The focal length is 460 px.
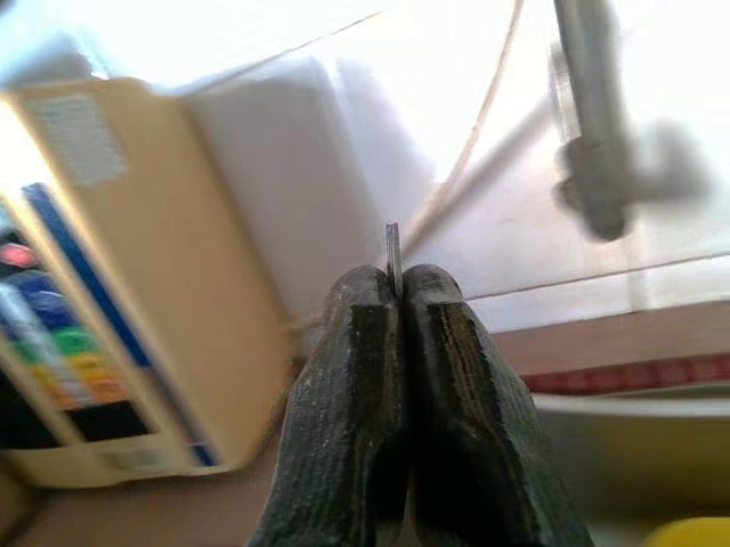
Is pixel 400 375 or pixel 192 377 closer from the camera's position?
pixel 400 375

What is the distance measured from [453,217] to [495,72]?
0.113 meters

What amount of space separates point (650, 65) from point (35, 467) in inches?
21.70

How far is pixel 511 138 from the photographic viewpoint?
33.8cm

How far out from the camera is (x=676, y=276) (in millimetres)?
352

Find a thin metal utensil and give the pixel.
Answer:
[394,244]

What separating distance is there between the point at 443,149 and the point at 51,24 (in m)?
0.358

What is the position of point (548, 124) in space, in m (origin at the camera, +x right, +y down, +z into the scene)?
(0.133, -0.103, 0.328)

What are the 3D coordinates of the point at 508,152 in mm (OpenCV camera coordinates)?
(108, -87, 342)

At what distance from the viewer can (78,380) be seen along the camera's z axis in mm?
305

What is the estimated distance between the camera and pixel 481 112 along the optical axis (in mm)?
335

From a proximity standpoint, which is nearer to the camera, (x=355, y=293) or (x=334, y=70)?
(x=355, y=293)

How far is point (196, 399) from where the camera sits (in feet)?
0.988

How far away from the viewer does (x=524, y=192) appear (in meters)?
0.352

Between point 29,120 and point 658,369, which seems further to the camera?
point 658,369

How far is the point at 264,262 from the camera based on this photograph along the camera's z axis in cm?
43.7

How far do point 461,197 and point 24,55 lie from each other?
41.5 cm

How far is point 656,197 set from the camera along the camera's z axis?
0.333 metres
